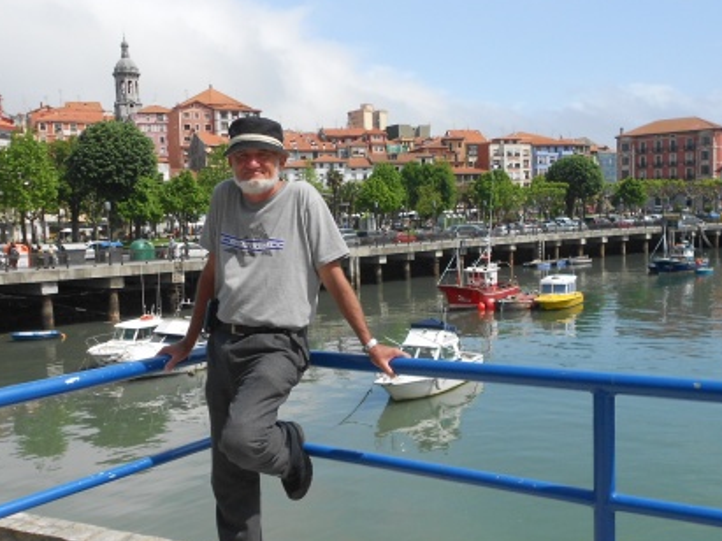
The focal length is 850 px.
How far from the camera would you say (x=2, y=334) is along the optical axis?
35.7 m

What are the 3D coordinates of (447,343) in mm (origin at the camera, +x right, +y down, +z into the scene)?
(2453, 2081, 24003)

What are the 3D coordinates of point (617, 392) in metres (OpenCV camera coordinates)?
(0.81, 0.39, 2.66)

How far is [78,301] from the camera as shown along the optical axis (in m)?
40.9

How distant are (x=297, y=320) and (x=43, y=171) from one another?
57.9 meters

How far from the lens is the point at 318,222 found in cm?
322

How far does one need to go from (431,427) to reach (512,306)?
23273 mm

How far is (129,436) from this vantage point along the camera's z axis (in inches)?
763

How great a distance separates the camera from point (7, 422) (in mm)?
20887

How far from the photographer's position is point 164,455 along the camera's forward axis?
3579mm

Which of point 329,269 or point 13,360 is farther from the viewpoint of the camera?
point 13,360

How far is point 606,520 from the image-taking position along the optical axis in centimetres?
269

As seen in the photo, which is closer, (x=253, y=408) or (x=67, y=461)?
(x=253, y=408)

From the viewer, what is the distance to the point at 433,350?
23867mm

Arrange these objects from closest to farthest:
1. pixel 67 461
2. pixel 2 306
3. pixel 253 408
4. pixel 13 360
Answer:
pixel 253 408
pixel 67 461
pixel 13 360
pixel 2 306

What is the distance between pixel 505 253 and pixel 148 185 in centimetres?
2922

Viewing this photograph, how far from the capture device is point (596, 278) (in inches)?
2302

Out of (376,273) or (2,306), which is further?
(376,273)

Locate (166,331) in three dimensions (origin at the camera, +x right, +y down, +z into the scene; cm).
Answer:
(-614, 191, 2671)

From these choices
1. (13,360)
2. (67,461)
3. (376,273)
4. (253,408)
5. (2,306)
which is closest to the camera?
(253,408)

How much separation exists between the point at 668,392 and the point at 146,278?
41405mm

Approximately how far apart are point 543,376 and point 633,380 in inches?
11.6

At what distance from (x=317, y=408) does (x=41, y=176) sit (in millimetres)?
41574
